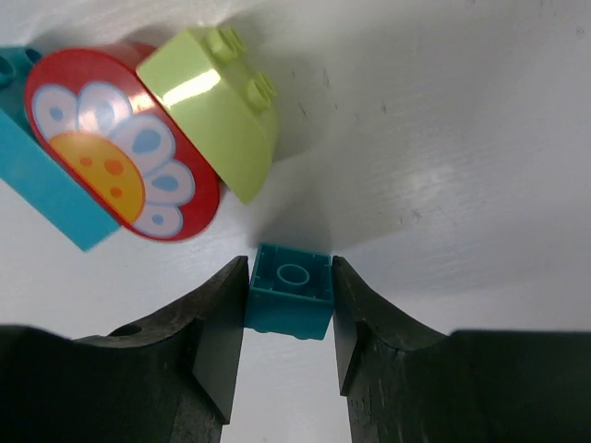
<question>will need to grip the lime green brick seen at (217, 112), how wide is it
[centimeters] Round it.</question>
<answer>4cm</answer>
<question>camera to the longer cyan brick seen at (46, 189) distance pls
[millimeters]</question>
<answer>111mm or so.</answer>
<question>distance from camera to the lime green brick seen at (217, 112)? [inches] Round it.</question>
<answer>I'd say 4in.</answer>
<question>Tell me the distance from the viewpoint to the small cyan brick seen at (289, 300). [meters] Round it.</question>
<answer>Somewhere near 0.13m.</answer>
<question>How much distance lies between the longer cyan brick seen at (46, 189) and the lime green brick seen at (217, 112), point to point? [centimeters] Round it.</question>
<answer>Roughly 6cm.</answer>
